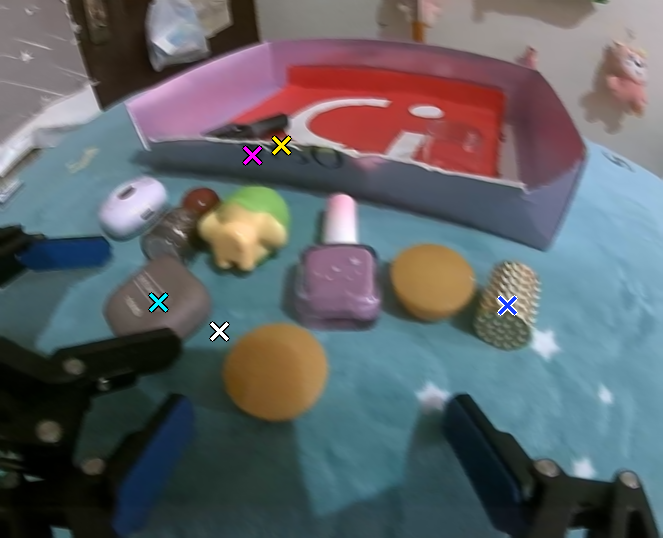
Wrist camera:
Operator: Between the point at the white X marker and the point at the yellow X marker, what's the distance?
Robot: 10.8 cm
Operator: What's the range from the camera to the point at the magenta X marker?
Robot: 19.8 cm
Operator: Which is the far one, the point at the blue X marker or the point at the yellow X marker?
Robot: the point at the yellow X marker
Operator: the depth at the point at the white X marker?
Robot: 14.5 cm
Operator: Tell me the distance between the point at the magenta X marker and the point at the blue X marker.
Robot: 16.5 cm
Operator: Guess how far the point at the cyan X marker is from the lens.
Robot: 13.5 cm
